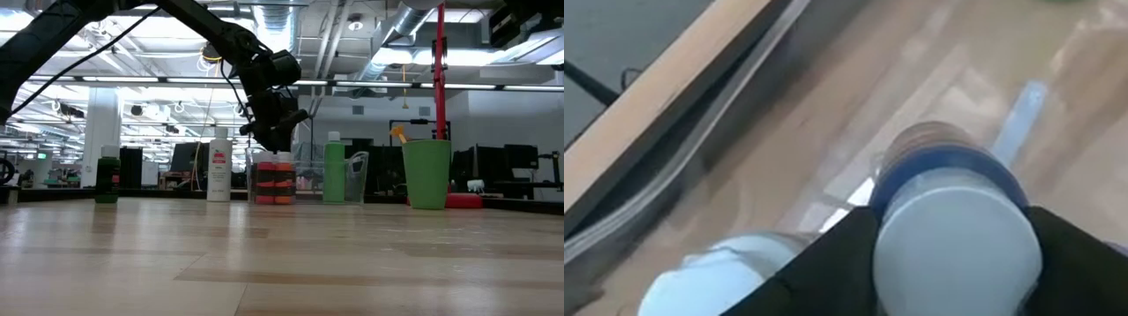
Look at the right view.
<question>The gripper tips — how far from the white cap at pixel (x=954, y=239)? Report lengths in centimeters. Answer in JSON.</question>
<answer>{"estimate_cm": 1.9}</answer>
